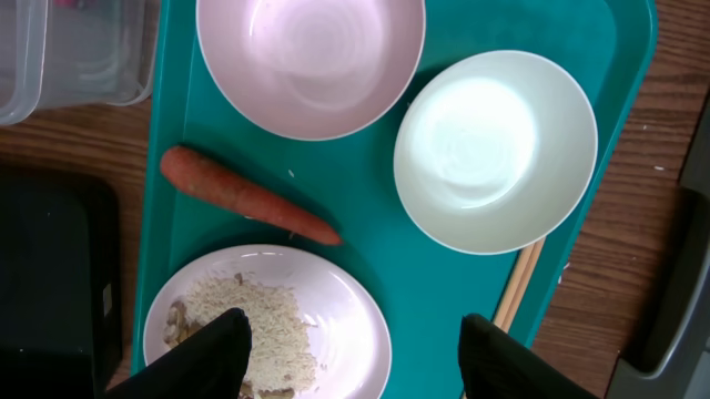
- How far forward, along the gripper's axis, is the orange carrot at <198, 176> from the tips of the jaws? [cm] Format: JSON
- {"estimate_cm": 14.0}
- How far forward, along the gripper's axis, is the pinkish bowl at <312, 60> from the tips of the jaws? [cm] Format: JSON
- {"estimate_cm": 17.8}
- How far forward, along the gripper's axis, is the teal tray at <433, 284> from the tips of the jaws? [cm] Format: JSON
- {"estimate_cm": 15.5}
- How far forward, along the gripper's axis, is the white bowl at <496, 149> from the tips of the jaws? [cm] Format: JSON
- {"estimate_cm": 17.0}
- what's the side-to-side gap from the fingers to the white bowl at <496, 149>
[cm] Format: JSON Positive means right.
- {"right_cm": 9.8}
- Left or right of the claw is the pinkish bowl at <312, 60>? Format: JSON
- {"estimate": "left"}
